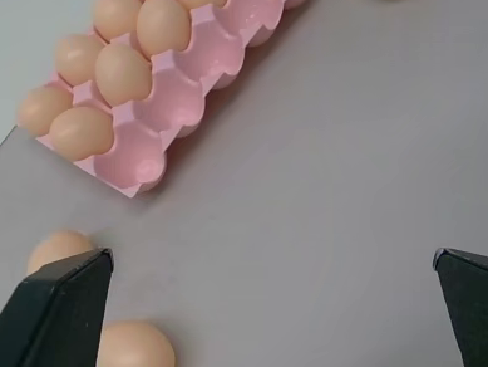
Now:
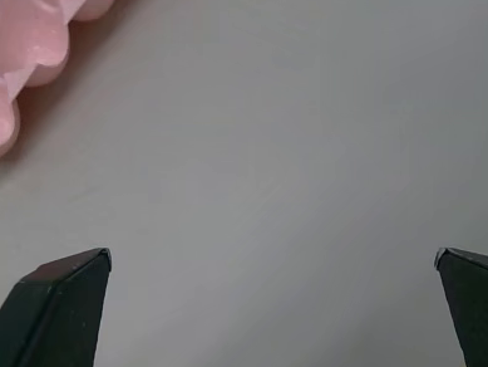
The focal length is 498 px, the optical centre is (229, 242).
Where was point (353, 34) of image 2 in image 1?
[423, 103]
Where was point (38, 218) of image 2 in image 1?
[176, 234]
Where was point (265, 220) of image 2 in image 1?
[341, 246]
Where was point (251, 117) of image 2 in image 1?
[337, 167]
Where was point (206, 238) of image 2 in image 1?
[296, 256]
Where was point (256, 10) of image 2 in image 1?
[347, 82]
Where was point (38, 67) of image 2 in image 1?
[183, 127]
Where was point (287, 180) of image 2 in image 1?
[360, 217]
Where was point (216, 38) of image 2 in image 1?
[314, 104]
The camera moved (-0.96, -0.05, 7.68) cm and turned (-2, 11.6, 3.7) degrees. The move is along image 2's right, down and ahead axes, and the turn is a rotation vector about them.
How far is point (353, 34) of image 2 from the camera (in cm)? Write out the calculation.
In image 1: (423, 103)
Lens distortion: small
Without the rotation = (423, 103) rotated by (2, -11.6, -3.7) degrees = (306, 83)
Shift in y = 83 - 34 = 49 px
Pixels from centre = 83 - 242 = -159 px
Depth = (focal length · move down - pixels from centre · move ahead) / shift = (498 · (-0.05) - (-159) · 7.68) / 49 = (-24.9 - (-1221.12)) / 49 = 1196.22 / 49 = 24.4 cm
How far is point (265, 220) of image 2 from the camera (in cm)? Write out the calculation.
In image 1: (341, 246)
Lens distortion: small
Without the rotation = (341, 246) rotated by (2, -11.6, -3.7) degrees = (238, 225)
Shift in x = 238 - 265 = -27 px
Pixels from centre = 238 - 229 = 9 px
Depth = (focal length · move right - pixels from centre · move ahead) / shift = (498 · (-0.96) - 9 · 7.68) / (-27) = (-478.08 - 69.12) / (-27) = -547.2 / (-27) = 20.3 cm
